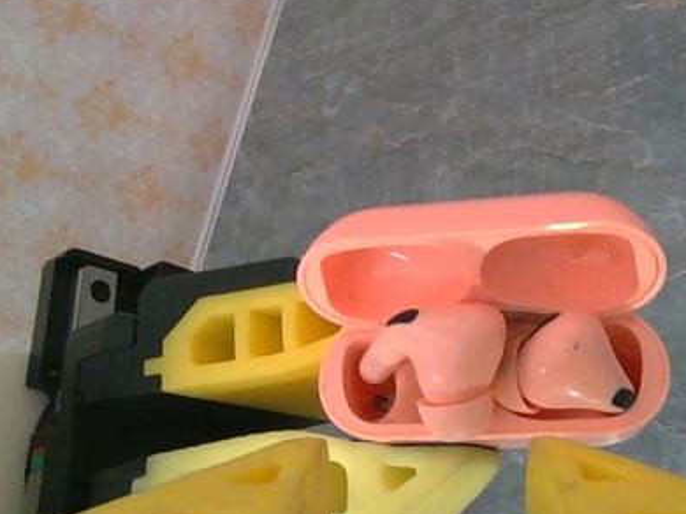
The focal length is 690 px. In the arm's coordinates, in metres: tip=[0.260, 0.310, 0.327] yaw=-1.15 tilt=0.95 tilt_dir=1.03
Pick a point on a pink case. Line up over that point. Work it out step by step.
Pink case: at (542, 254)
Where the gripper would land: (507, 459)
Offset right in the picture ≈ 0.009 m
Offset up in the picture ≈ 0.031 m
Picture right, in the arm's axes = (cos(yaw), sin(yaw)) = (cos(-1.15), sin(-1.15)) = (0.408, -0.913)
Picture up, in the arm's axes = (-sin(yaw), cos(yaw)) = (0.913, 0.408)
Move = offset right · picture right + offset up · picture up = 0.009 · (0.408, -0.913) + 0.031 · (0.913, 0.408) = (0.032, 0.004) m
Goal = tip + move = (0.260, 0.310) + (0.032, 0.004) = (0.292, 0.314) m
Length of the move = √(0.032² + 0.004²) = 0.032 m
Lined up already (within 0.02 m)? 0.032 ≥ 0.02, so no
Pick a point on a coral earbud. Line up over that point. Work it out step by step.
Coral earbud: at (569, 368)
Where the gripper would land: (507, 459)
Offset right in the picture ≈ 0.012 m
Offset up in the picture ≈ 0.013 m
Picture right, in the arm's axes = (cos(yaw), sin(yaw)) = (cos(-1.15), sin(-1.15)) = (0.408, -0.913)
Picture up, in the arm's axes = (-sin(yaw), cos(yaw)) = (0.913, 0.408)
Move = offset right · picture right + offset up · picture up = 0.012 · (0.408, -0.913) + 0.013 · (0.913, 0.408) = (0.017, -0.006) m
Goal = tip + move = (0.260, 0.310) + (0.017, -0.006) = (0.277, 0.304) m
Length of the move = √(0.017² + (-0.006)²) = 0.018 m
Lined up already (within 0.02 m)? 0.018 < 0.02, so yes
